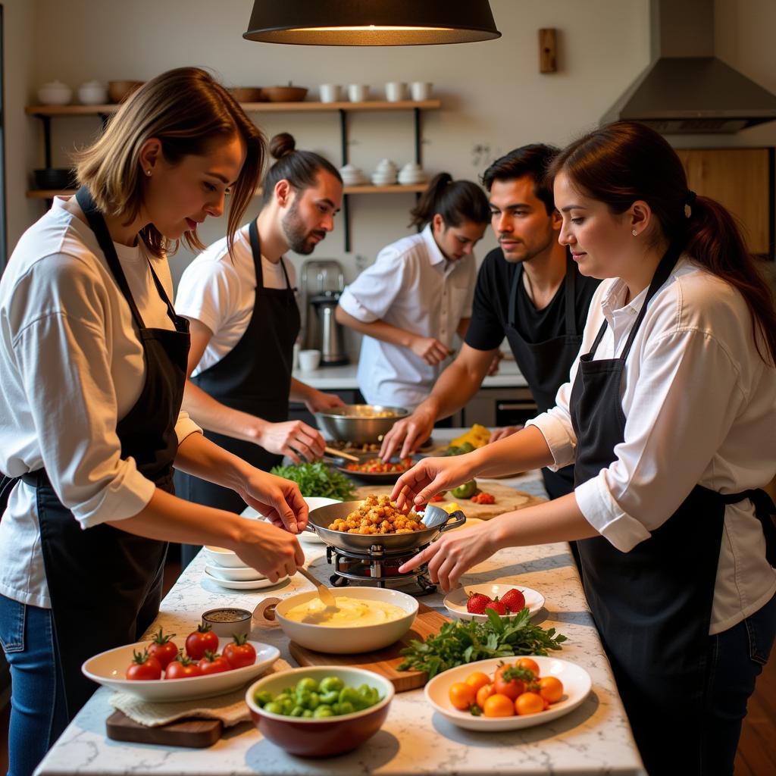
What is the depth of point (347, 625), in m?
1.550
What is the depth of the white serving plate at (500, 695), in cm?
138.7
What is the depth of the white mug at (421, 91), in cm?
532.4
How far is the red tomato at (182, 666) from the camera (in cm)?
140.3
